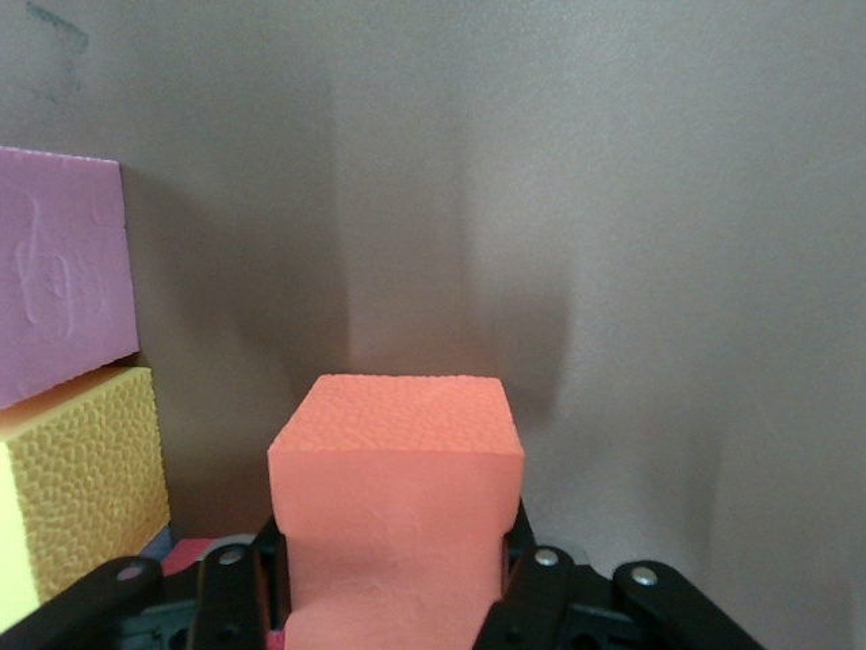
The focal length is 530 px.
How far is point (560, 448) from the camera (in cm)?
18.0
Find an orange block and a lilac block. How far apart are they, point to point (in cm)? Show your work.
Orange block: at (398, 470), depth ≈ 11.9 cm
Lilac block: at (68, 310), depth ≈ 14.7 cm
Difference across the image ≈ 10.3 cm
Depth difference = 14.7 - 11.9 = 2.8 cm
Total distance = √(difference across the image² + depth difference²) = √(10.3² + 2.8²) = 10.7 cm
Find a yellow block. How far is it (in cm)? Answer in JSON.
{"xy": [83, 480], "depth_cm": 14.9}
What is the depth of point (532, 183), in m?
0.160
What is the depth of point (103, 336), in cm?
16.2
